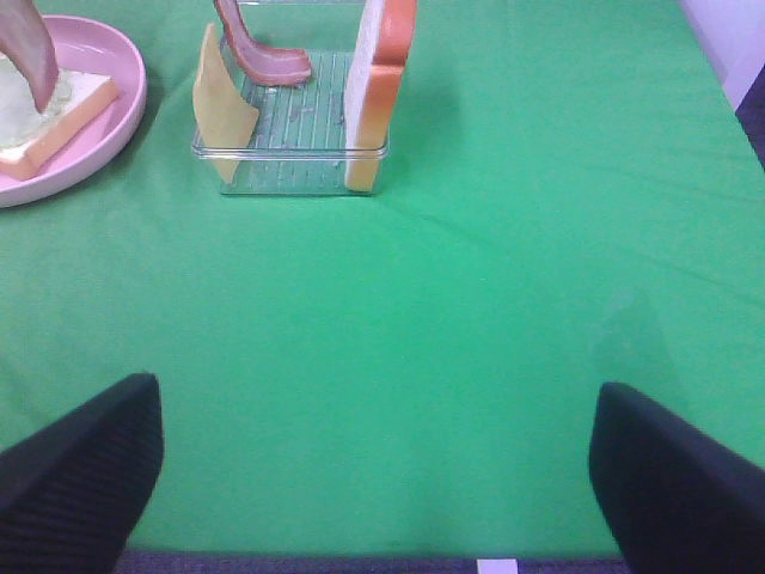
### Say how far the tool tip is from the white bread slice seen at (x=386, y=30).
27.7 cm

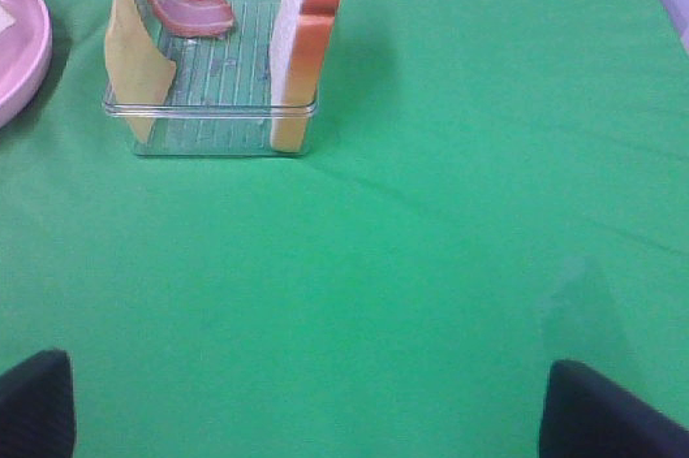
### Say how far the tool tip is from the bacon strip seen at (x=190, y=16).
44.4 cm

